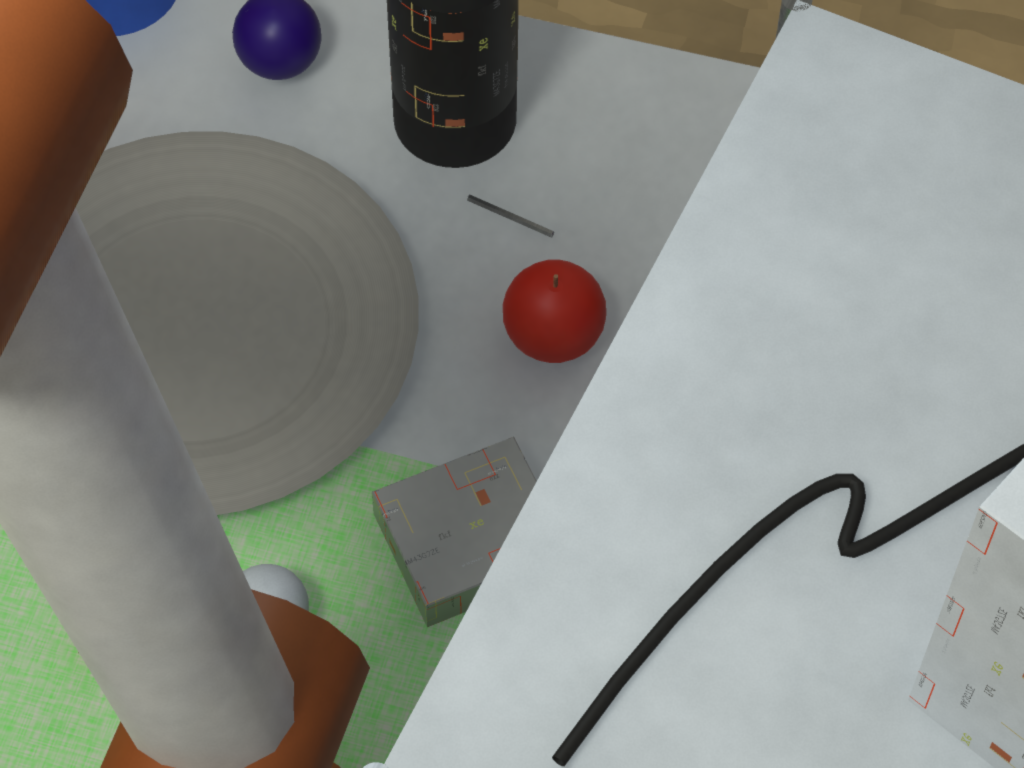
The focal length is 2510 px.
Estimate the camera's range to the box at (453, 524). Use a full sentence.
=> The box at (453, 524) has a depth from the camera of 4.5 feet.
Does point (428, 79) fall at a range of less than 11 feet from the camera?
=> Yes
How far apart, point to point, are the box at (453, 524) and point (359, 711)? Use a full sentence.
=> In the real scene, the box at (453, 524) and point (359, 711) are separated by 0.4 feet, point to point.
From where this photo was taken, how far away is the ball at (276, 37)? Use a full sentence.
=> The camera sees the ball at (276, 37) at a depth of 5.0 feet.
